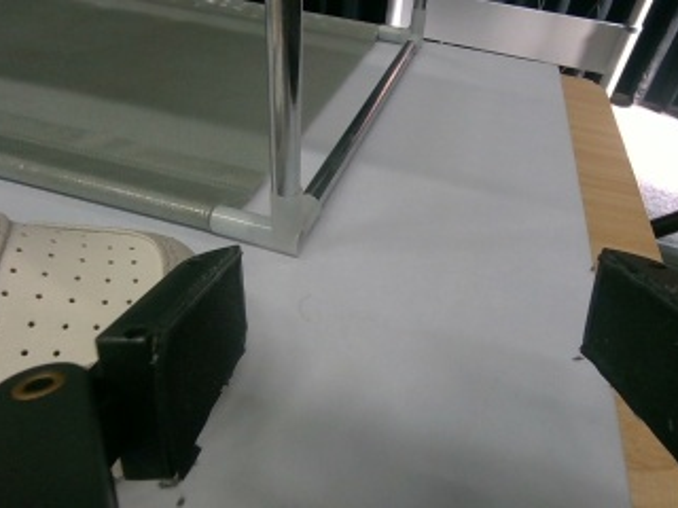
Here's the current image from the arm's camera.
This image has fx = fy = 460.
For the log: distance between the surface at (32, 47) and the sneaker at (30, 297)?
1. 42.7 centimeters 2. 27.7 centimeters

2

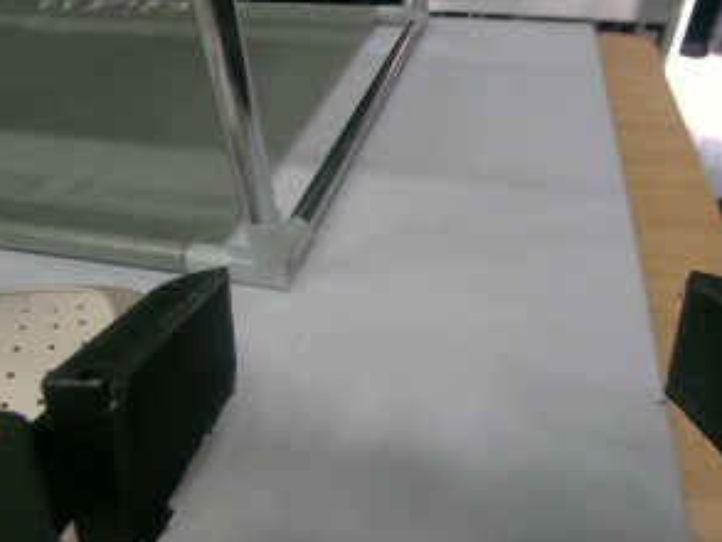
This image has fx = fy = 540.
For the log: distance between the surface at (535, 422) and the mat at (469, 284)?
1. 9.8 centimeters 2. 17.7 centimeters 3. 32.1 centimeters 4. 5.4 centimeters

4

